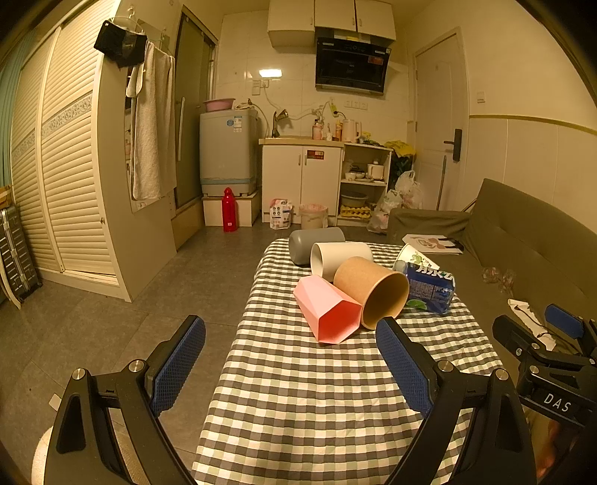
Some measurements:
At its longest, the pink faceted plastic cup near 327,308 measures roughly 9.8 centimetres.
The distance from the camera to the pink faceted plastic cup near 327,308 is 25.5 centimetres.
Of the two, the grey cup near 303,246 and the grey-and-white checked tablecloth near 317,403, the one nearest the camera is the grey-and-white checked tablecloth.
